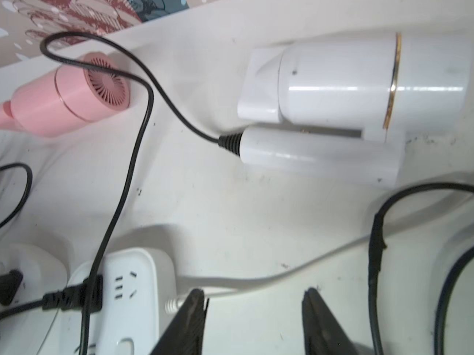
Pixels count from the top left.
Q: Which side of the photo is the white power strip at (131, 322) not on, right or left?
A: right
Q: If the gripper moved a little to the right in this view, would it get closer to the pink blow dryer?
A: no
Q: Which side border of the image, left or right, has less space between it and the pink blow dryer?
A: left
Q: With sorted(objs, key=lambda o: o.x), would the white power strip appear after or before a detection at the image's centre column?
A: before
